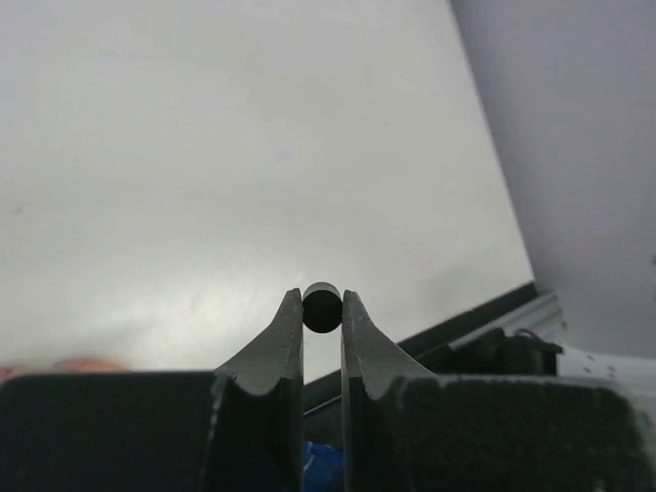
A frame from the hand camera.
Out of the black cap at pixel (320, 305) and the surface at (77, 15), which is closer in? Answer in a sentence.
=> Of the surface at (77, 15) and the black cap at pixel (320, 305), the one nearer the lens is the black cap at pixel (320, 305).
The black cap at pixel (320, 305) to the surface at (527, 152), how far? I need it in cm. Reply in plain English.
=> Straight-line distance, the black cap at pixel (320, 305) to the surface at (527, 152): 84.8 cm.
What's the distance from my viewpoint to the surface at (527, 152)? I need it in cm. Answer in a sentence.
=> The image puts the surface at (527, 152) at a depth of 83.8 cm.
